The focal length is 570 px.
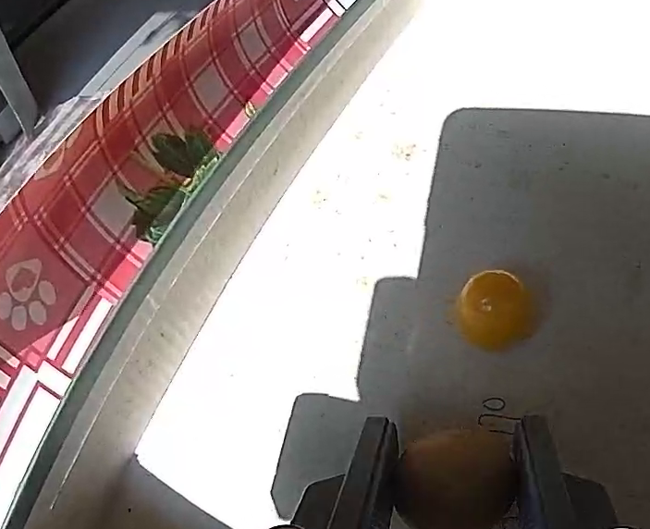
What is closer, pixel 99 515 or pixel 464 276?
pixel 99 515

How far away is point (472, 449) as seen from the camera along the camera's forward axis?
0.105m

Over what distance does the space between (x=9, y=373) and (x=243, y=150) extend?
0.087 meters

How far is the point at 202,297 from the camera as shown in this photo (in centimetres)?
15.3

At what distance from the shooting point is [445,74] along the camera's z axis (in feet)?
0.670

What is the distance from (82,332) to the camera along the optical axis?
149 millimetres

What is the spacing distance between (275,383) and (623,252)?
0.344 feet

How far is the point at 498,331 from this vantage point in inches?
5.20

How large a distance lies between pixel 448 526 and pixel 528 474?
2.1cm

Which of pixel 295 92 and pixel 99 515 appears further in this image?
pixel 295 92

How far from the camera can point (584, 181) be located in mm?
166

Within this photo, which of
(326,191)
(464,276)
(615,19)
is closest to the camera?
(464,276)

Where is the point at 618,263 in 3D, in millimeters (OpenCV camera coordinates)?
(83, -1, 147)

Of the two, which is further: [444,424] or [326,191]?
[326,191]

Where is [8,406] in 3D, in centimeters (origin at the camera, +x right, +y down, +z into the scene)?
(-8.7, 3.6, 13.4)

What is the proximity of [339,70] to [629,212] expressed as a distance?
0.105 metres

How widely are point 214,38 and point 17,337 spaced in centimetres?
10.7

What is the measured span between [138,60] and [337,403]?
1.391 meters

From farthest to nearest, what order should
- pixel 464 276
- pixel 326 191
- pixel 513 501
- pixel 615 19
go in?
1. pixel 615 19
2. pixel 326 191
3. pixel 464 276
4. pixel 513 501

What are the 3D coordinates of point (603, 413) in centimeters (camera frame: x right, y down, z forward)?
(6.7, 3.7, 12.4)

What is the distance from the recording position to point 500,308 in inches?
5.15

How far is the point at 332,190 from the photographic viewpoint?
17.7cm

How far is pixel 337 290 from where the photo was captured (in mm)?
156
